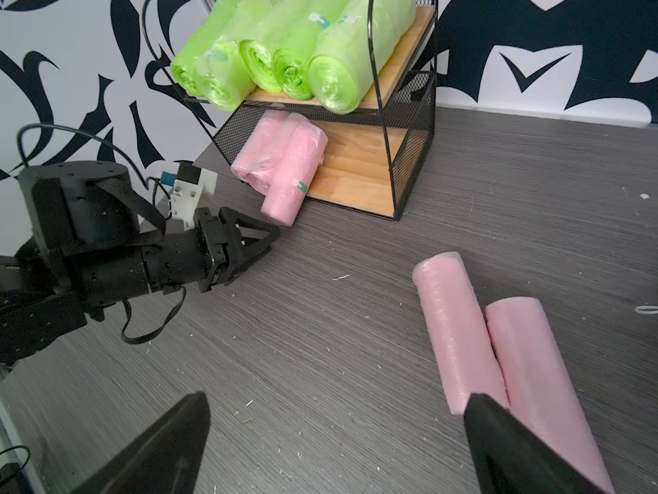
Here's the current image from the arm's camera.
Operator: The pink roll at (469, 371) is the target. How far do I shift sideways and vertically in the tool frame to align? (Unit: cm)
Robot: Right 10.9 cm, down 10.5 cm.
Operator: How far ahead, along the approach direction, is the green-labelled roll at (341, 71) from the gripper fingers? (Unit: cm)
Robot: About 19.5 cm.
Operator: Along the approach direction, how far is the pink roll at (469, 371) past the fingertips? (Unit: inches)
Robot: About 4.2 in.
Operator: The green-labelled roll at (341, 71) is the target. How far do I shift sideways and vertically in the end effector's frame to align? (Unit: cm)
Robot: Left 0.2 cm, up 10.8 cm.
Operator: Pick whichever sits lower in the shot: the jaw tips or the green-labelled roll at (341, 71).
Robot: The jaw tips.
